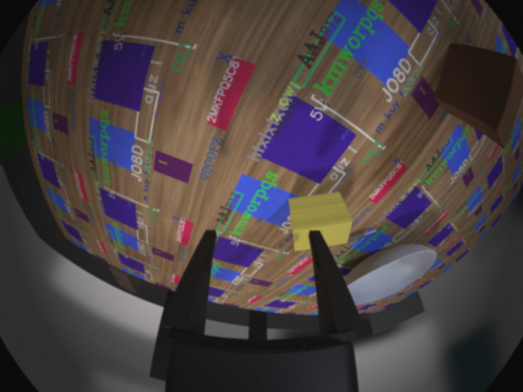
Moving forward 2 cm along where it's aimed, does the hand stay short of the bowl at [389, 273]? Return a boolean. true
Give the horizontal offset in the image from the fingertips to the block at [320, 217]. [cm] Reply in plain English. Compared with the fingertips, the block at [320, 217] sits off to the side by 4.8 cm right.
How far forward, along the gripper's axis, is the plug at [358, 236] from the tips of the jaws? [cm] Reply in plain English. Ignoring sideways offset, the plug at [358, 236] is ahead of the fingertips along the approach axis by 4.0 cm.
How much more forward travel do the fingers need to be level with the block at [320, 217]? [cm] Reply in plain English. In the pointing direction, the distance still to close between the jaws and the block at [320, 217] is 1.9 cm.
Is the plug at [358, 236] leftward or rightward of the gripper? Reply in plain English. The plug at [358, 236] is positioned to the gripper's right.
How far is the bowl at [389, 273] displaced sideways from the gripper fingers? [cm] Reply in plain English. Laterally, the bowl at [389, 273] lies away from the gripper tips by 25.1 cm right.
